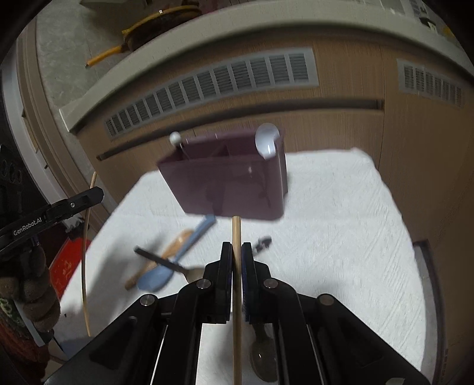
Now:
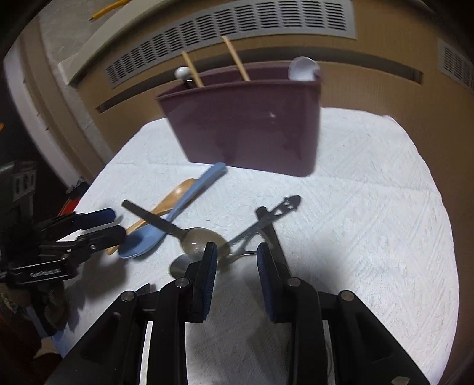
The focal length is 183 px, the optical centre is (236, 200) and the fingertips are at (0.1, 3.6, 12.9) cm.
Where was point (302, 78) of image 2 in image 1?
[264, 149]
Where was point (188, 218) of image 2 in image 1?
[189, 260]
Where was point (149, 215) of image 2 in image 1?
[158, 258]
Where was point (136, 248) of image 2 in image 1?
[151, 283]
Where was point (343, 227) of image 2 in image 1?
[304, 256]
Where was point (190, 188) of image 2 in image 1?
[189, 238]
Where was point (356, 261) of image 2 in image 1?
[315, 280]
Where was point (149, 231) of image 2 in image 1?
[160, 270]
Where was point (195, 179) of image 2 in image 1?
[192, 231]
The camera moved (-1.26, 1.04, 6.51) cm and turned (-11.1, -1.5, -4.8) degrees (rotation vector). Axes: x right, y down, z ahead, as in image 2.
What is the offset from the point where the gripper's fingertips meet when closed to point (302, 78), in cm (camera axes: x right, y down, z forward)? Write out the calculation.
In image 1: (264, 149)
Lens distortion: too large to triangulate
Estimated depth ≈ 15.1 cm
Right of the camera ≈ 6.9 cm
Down from the camera ≈ -12.9 cm
Offset = (right, down, depth) - fingertips = (6.9, -12.9, 15.1) - (0.1, 3.6, 12.9) = (6.8, -16.5, 2.2) cm
Is that point where the fingertips would close? no
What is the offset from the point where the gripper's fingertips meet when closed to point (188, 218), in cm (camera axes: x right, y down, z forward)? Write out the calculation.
In image 1: (189, 260)
Lens distortion: small
Corrected for the turn = (189, 260) rotated by (11.1, 1.5, 4.8) degrees = (193, 219)
Shift in x = 193 - 188 = 5 px, too small to triangulate
Estimated depth ≈ 18.8 cm
Right of the camera ≈ -5.1 cm
Down from the camera ≈ 1.8 cm
Offset = (right, down, depth) - fingertips = (-5.1, 1.8, 18.8) - (0.1, 3.6, 12.9) = (-5.2, -1.8, 5.9) cm
Is that point where the fingertips would close? no
